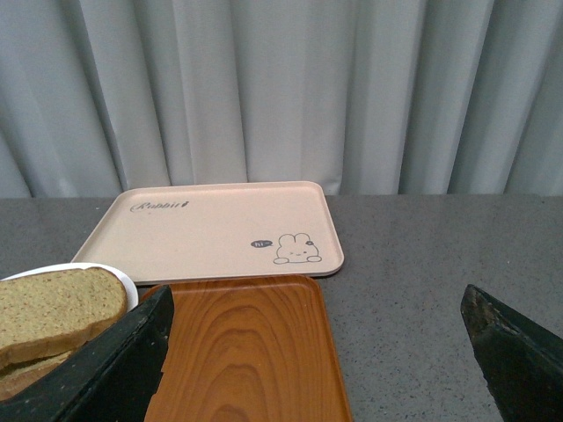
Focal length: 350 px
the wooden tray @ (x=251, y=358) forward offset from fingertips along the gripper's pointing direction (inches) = 6.3
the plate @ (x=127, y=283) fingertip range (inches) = 13.9
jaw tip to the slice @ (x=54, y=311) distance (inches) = 13.0
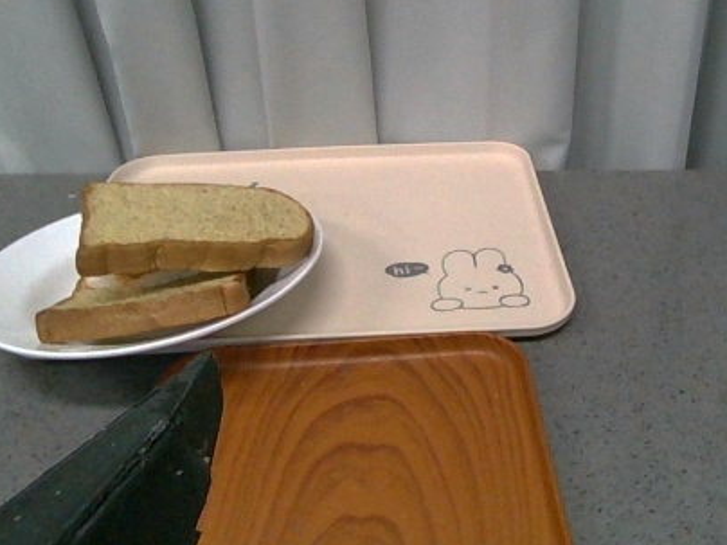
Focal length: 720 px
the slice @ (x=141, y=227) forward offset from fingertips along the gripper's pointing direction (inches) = 11.6
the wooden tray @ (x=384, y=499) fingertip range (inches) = 11.5
